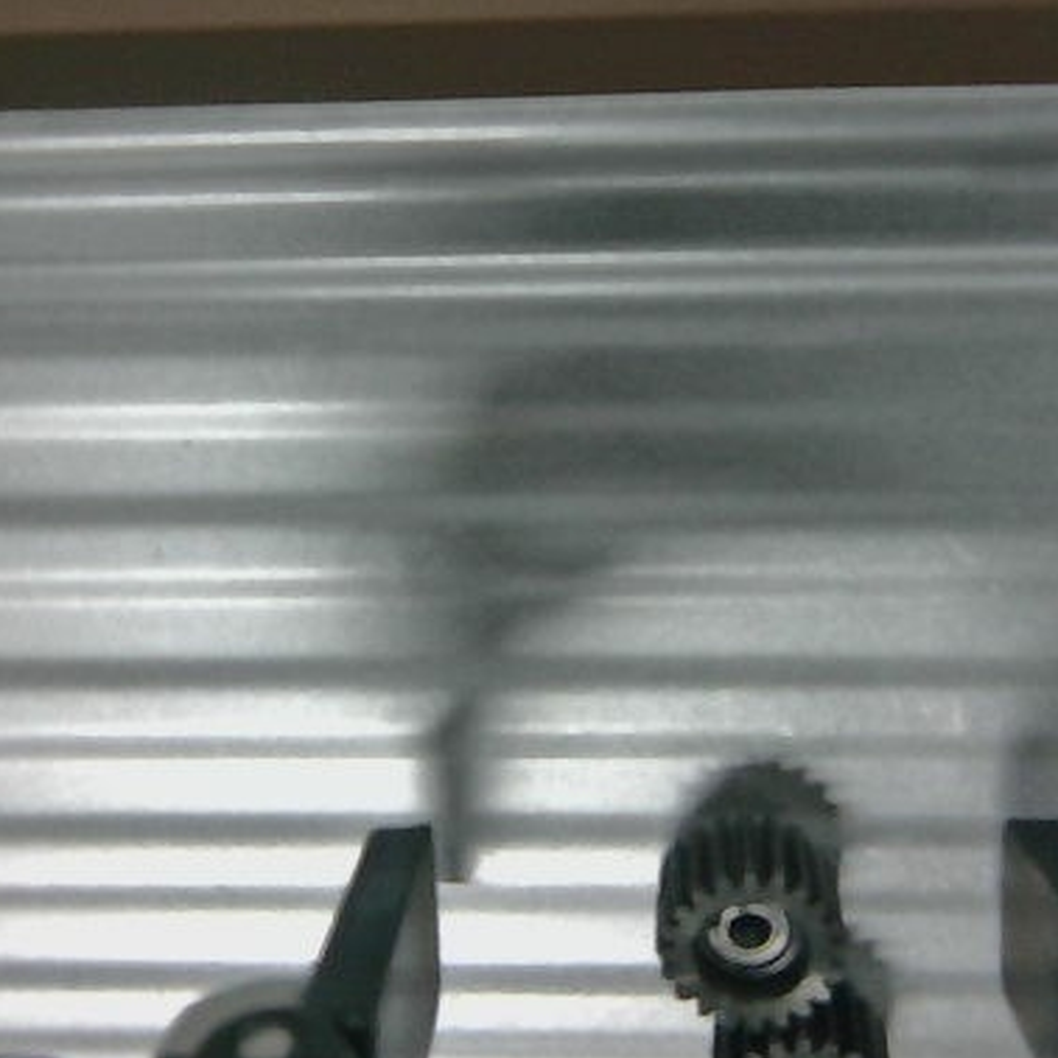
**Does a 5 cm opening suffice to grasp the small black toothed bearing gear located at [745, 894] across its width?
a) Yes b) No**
a)

